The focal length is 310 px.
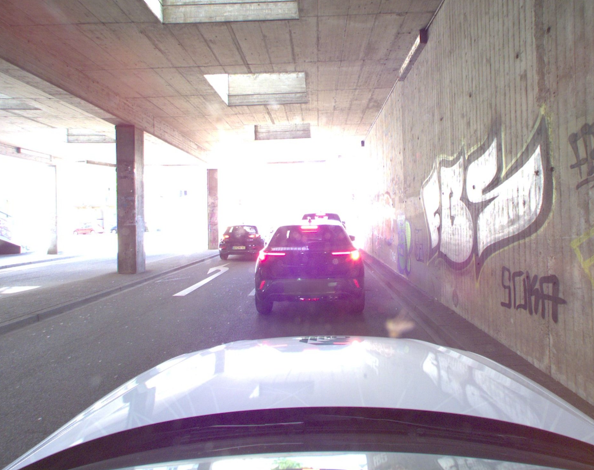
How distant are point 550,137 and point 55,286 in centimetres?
934

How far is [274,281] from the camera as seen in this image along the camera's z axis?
478cm

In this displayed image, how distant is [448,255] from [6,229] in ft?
64.7

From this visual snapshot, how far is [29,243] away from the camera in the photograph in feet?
56.7

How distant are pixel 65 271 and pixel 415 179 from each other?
11.0 meters

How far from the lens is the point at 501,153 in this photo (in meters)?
3.21

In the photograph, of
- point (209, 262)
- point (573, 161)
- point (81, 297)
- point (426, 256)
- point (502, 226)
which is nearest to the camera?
point (573, 161)

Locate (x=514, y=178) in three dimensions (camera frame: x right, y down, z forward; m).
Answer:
(2.28, -0.59, 3.04)

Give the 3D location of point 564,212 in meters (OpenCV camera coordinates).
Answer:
(2.24, -0.19, 2.42)

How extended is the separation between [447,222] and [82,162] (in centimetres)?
1926

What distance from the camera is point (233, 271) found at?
9523 mm

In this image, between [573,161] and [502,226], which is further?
[502,226]

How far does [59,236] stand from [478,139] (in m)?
19.4

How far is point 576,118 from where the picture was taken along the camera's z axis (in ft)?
7.38

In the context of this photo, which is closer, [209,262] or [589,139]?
[589,139]

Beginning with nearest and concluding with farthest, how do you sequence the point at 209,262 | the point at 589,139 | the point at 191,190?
the point at 589,139 → the point at 209,262 → the point at 191,190

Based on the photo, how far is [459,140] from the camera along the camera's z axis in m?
4.26

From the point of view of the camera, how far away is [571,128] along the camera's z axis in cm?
231

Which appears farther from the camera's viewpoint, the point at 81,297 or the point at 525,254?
the point at 81,297

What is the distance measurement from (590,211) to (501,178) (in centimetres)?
118

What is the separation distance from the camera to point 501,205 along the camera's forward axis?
330cm

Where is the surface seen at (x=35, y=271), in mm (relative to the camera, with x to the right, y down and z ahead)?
(-8714, 1162, 11260)

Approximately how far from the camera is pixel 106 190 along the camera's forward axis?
5026 cm
